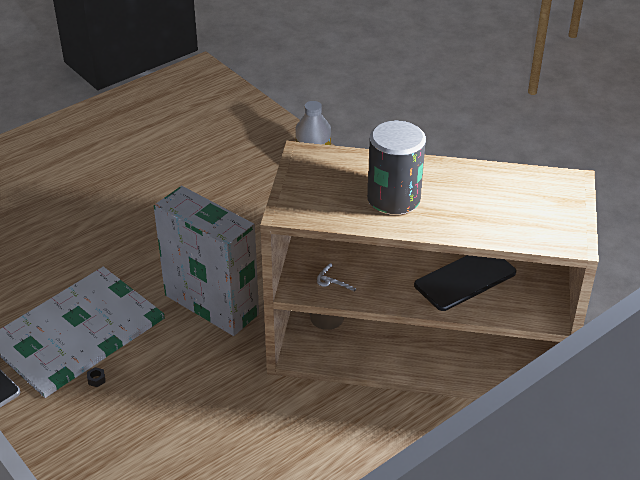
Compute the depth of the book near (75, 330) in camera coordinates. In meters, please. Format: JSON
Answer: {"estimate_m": 1.72}
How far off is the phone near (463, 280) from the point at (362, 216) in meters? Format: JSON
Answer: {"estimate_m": 0.20}
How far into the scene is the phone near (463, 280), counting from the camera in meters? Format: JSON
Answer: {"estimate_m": 1.58}
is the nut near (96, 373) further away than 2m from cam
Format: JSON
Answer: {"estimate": false}
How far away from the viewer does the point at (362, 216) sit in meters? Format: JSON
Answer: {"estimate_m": 1.48}
